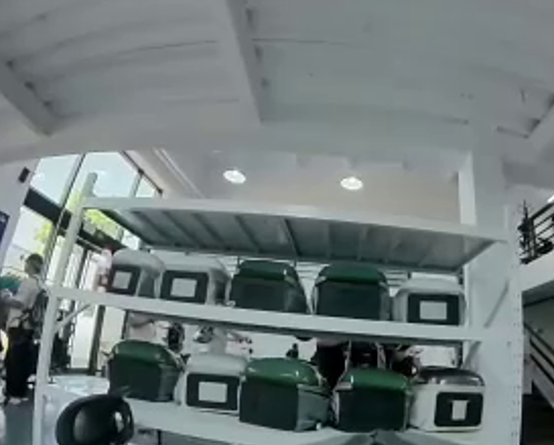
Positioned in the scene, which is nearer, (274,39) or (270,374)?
(270,374)

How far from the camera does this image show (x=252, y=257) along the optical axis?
6.133ft

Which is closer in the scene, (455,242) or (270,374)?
(270,374)

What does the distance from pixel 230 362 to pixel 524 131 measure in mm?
2355

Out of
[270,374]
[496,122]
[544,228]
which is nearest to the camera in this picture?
[270,374]

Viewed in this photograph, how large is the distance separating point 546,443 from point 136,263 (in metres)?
4.346

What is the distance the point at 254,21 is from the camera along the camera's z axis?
5.473 feet

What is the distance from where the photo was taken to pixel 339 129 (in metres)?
2.081

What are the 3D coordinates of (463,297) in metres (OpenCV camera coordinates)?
(0.790, 0.311, 1.114)

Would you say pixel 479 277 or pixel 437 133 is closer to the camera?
pixel 479 277

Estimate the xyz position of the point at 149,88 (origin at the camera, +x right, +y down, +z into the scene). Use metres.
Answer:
(-0.991, -1.015, 2.348)

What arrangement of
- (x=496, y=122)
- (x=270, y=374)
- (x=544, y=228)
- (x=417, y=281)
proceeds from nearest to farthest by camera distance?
(x=270, y=374) → (x=417, y=281) → (x=496, y=122) → (x=544, y=228)

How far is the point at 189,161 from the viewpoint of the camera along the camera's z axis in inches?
210.88

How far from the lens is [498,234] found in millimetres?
1033

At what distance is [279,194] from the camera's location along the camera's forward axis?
15.370 feet

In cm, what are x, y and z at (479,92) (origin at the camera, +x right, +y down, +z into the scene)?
(119.8, -87.6, 160.3)

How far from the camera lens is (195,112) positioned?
240.2cm

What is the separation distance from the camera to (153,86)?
232.5 cm

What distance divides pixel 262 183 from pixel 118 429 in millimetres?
4166

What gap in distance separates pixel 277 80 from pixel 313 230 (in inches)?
45.46

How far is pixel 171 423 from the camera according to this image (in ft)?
3.264

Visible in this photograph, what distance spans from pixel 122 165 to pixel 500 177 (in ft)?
19.341

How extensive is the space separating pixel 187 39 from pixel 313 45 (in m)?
0.783
